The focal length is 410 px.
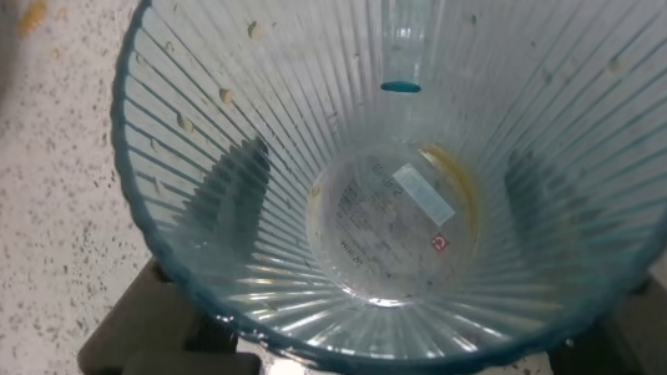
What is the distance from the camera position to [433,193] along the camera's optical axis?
157mm

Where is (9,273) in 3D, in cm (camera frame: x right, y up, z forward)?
(-17.1, -4.5, 22.0)

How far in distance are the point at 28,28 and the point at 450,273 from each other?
0.904ft

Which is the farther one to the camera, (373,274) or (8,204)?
(8,204)

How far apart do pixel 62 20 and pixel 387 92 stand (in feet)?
0.680

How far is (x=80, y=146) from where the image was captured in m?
0.220

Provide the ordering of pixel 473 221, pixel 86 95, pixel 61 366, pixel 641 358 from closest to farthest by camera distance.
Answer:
pixel 641 358 → pixel 473 221 → pixel 61 366 → pixel 86 95

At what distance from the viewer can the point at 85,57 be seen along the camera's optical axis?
228 mm

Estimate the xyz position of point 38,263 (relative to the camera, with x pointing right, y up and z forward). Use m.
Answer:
(-0.153, -0.040, 0.216)

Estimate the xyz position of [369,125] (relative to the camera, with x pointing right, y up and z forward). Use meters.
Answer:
(0.014, 0.025, 0.159)

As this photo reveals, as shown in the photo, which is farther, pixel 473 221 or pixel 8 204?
pixel 8 204

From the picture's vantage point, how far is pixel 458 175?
0.507ft

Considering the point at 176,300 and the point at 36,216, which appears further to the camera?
the point at 36,216

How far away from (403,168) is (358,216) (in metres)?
0.026

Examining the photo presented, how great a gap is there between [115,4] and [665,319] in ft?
0.894

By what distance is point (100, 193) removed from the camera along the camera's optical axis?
212mm

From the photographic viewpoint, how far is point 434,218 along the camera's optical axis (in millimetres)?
155

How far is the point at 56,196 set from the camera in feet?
0.719

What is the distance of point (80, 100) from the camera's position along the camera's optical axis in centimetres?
22.5

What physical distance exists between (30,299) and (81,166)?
2.86 inches

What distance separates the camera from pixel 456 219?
153 mm

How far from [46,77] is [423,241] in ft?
0.750

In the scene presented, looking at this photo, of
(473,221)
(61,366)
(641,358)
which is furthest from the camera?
(61,366)
